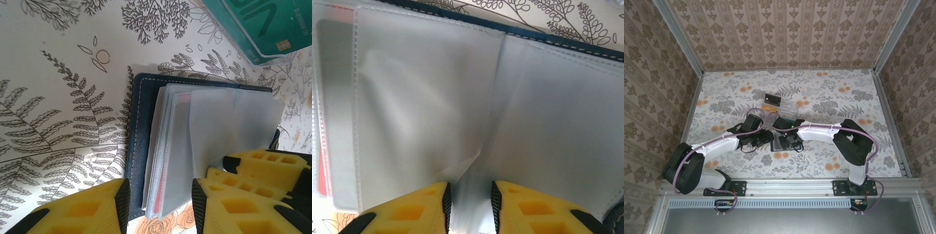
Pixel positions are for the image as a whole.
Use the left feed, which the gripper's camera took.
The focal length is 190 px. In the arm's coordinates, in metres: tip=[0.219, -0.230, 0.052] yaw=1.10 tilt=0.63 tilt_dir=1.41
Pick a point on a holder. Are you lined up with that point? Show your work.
Holder: pixel (134, 147)
Where the gripper would land if lowered vertically: (128, 158)
Gap right in the image ≈ 0.004 m
Gap up in the image ≈ 0.007 m
Image right, in the arm's axes = (cos(yaw), sin(yaw)) = (cos(1.10), sin(1.10)) = (0.454, 0.891)
Image up, in the arm's axes = (-sin(yaw), cos(yaw)) = (-0.891, 0.454)
Move = gap right × image right + gap up × image up = 0.004 × (0.454, 0.891) + 0.007 × (-0.891, 0.454) = (-0.004, 0.007) m
Goal = tip + move = (0.219, -0.230) + (-0.004, 0.007) = (0.215, -0.223) m
Length of the move = √((-0.004)² + 0.007²) = 0.008 m
Lined up (within 0.02 m)? 0.008 < 0.02, so yes
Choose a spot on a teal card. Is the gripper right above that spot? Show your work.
Teal card: pixel (253, 24)
Where the gripper would land if lowered vertically: (128, 158)
Gap right in the image ≈ 0.096 m
Gap up in the image ≈ 0.085 m
Image right, in the arm's axes = (cos(yaw), sin(yaw)) = (cos(1.10), sin(1.10)) = (0.454, 0.891)
Image up, in the arm's axes = (-sin(yaw), cos(yaw)) = (-0.891, 0.454)
Move = gap right × image right + gap up × image up = 0.096 × (0.454, 0.891) + 0.085 × (-0.891, 0.454) = (-0.032, 0.124) m
Goal = tip + move = (0.219, -0.230) + (-0.032, 0.124) = (0.187, -0.106) m
Length of the move = √((-0.032)² + 0.124²) = 0.128 m
Lined up (within 0.02 m)? 0.128 ≥ 0.02, so no
